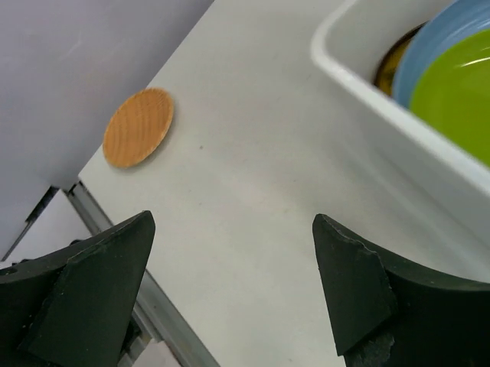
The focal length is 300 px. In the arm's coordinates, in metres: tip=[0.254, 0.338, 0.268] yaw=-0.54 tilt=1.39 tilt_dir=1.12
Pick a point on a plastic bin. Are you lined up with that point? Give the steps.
Plastic bin: pixel (442, 183)
Where the gripper would land if it went straight down: (333, 290)
Gap right in the image ≈ 0.117 m
Gap up in the image ≈ 0.060 m
Image right, in the arm's axes = (cos(yaw), sin(yaw)) = (cos(-0.54), sin(-0.54)) = (0.858, -0.514)
Image up, in the arm's axes = (-sin(yaw), cos(yaw)) = (0.514, 0.858)
Move = gap right * image right + gap up * image up = 0.117 * (0.858, -0.514) + 0.060 * (0.514, 0.858) = (0.131, -0.009) m
Goal = tip + move = (0.254, 0.338) + (0.131, -0.009) = (0.385, 0.329) m
Distance to move = sqrt(0.131^2 + (-0.009)^2) = 0.131 m
Lined up (within 0.02 m)? 0.131 >= 0.02, so no
